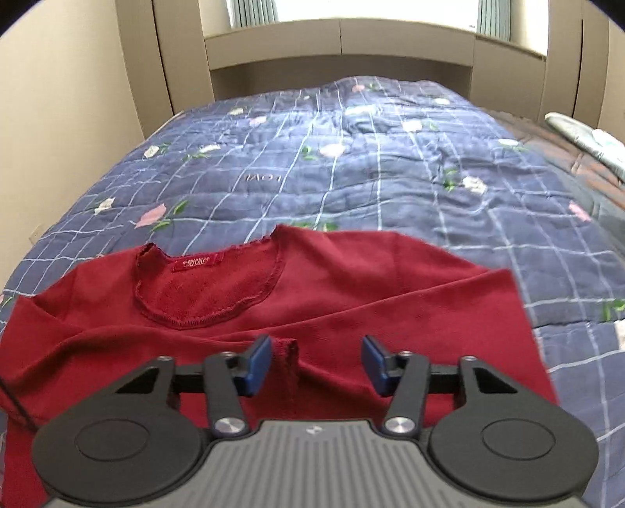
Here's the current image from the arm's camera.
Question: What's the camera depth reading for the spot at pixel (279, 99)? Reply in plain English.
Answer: Roughly 79.5 cm.

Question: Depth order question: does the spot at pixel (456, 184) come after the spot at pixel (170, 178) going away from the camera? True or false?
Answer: false

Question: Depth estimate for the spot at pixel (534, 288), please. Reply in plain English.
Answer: Roughly 20.7 cm.

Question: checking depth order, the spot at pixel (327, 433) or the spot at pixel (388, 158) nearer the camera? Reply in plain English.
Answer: The spot at pixel (327, 433) is closer.

